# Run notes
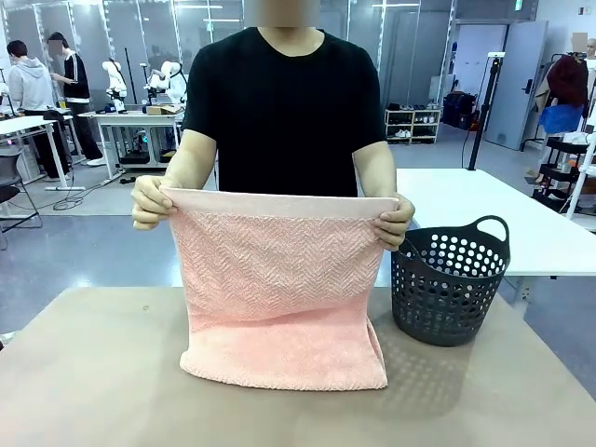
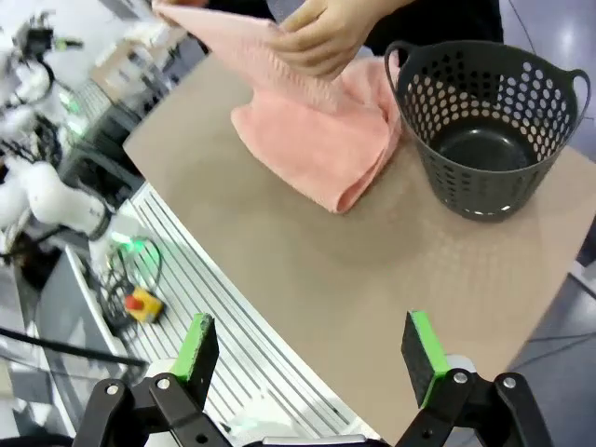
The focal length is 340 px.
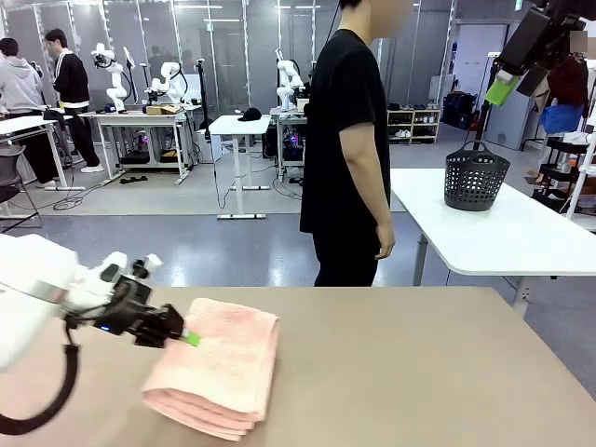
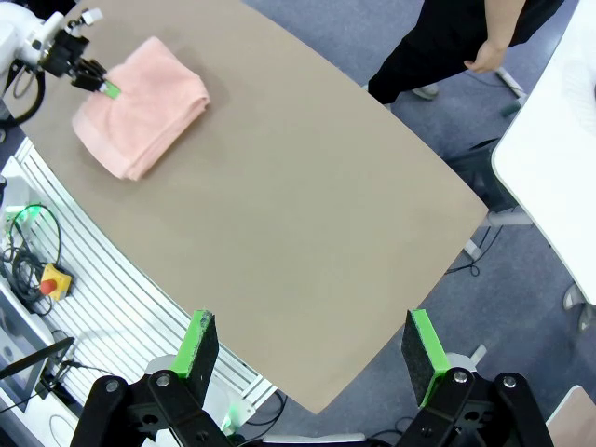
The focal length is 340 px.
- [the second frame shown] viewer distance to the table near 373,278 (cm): 53.0
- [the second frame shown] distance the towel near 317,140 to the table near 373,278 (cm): 32.0
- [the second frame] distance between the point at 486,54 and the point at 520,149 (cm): 18.6
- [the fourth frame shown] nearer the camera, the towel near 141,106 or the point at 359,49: towel near 141,106
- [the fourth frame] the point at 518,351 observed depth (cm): 160.8
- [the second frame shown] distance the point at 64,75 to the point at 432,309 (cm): 368.5
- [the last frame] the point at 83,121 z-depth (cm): 56.2
